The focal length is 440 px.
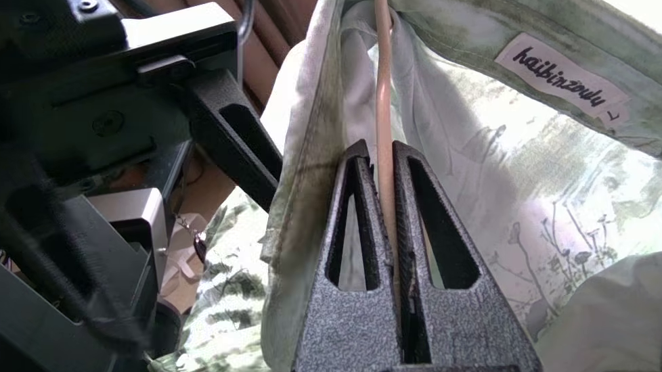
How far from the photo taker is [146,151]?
0.571 ft

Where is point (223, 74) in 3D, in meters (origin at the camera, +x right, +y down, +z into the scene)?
(-0.041, -0.042, 0.166)

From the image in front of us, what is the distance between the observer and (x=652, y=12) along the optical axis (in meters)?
0.430

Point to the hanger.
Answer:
(384, 62)

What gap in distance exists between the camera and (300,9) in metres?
1.460

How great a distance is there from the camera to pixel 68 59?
142 millimetres

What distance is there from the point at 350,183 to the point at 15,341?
37.0 centimetres

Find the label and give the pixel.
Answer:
(560, 80)

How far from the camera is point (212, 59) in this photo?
16.6cm

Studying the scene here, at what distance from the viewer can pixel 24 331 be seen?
1.188ft

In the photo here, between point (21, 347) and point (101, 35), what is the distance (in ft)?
1.061

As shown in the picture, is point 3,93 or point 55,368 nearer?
point 3,93

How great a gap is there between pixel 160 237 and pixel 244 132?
471 millimetres

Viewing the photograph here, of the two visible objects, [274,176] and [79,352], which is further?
[79,352]

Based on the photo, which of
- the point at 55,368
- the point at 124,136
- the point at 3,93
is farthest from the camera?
the point at 55,368

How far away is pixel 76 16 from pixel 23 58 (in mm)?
21

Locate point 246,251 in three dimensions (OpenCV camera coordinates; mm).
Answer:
(-89, 69, 469)

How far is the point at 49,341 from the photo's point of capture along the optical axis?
0.385 meters

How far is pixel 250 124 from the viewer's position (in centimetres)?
15.9
